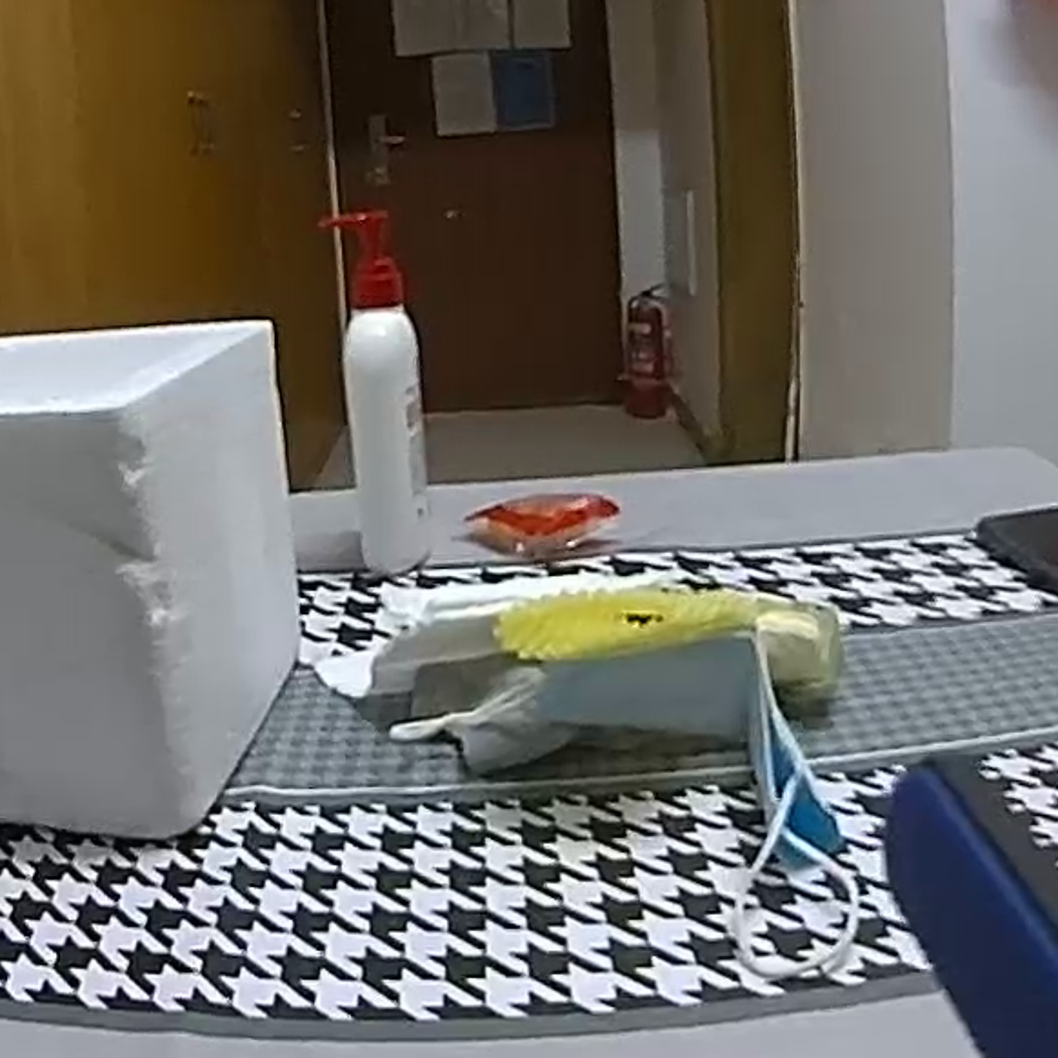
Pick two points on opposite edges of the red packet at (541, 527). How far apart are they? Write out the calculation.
Actual span ≈ 9.0 cm
Endpoints: (464, 531), (611, 525)
Span in the image = √((611 − 464)² + (531 − 525)²) = 147 px
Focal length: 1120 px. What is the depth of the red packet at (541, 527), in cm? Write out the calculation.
Depth = focal length × actual span / span in the image = 1120 × 9.0 / 147 = 68.6 cm
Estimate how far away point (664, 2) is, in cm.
349.5
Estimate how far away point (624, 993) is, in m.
0.288
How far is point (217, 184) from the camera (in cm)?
245.5
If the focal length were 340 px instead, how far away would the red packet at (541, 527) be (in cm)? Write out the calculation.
Depth = focal length × actual span / span in the image = 340 × 9.0 / 147 = 20.8 cm
